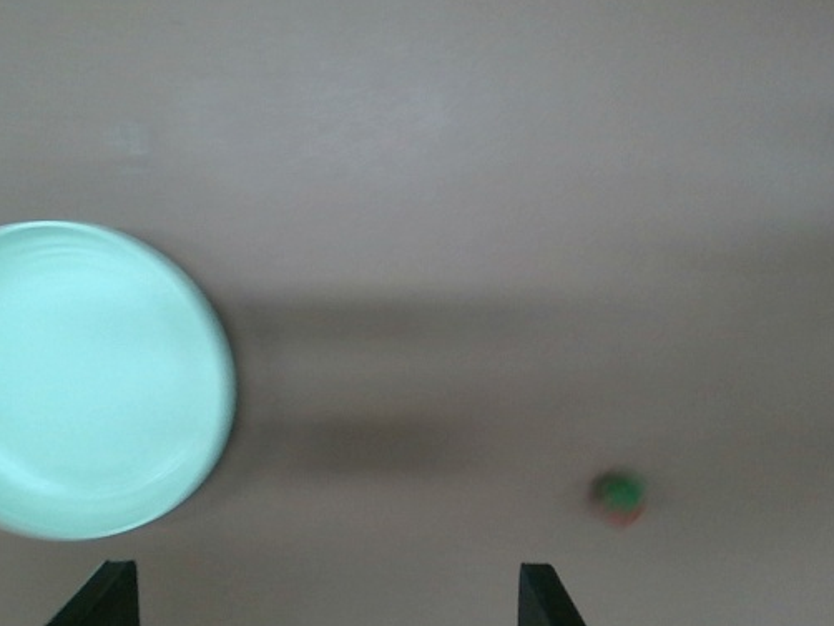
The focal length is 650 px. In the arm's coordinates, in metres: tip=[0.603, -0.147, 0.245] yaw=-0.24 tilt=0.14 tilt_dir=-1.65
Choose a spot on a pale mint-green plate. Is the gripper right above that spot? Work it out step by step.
Pale mint-green plate: pixel (60, 379)
Where the gripper would land: (345, 342)
Gap right in the picture ≈ -0.182 m
Gap up in the picture ≈ -0.018 m
Picture right, in the arm's axes = (cos(yaw), sin(yaw)) = (cos(-0.24), sin(-0.24)) = (0.971, -0.238)
Picture up, in the arm's axes = (-sin(yaw), cos(yaw)) = (0.238, 0.971)
Move = gap right × picture right + gap up × picture up = -0.182 × (0.971, -0.238) + (-0.018) × (0.238, 0.971) = (-0.181, 0.026) m
New position = tip + move = (0.603, -0.147) + (-0.181, 0.026) = (0.422, -0.121) m
Distance to move = √((-0.181)² + 0.026²) = 0.183 m
Lined up (within 0.02 m)? 0.183 ≥ 0.02, so no
